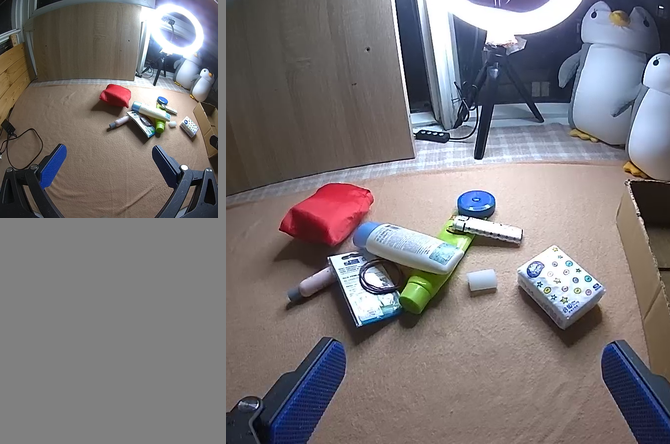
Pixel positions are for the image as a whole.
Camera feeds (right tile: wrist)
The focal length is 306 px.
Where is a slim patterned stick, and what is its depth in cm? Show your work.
Pixel: (488, 229)
Edge pixels: (450, 222), (522, 237)
Apparent size = √((522 − 450)² + (237 − 222)²) = 74 px
Real size ≈ 8.6 cm
Depth = focal length × real size / apparent size = 306 × 8.6 / 74 = 35.6 cm
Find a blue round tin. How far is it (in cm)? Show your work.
Pixel: (476, 203)
Edge pixels: (457, 204), (495, 204)
Apparent size = 495 − 457 = 38 px
Real size ≈ 5.0 cm
Depth = focal length × real size / apparent size = 306 × 5.0 / 38 = 40.3 cm
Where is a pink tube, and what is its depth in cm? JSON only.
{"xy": [313, 283], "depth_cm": 32.4}
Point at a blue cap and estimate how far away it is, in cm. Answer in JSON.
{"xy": [365, 234], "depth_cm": 35.1}
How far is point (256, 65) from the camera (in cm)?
37.8
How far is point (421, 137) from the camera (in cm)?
56.3
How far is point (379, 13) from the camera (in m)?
0.36
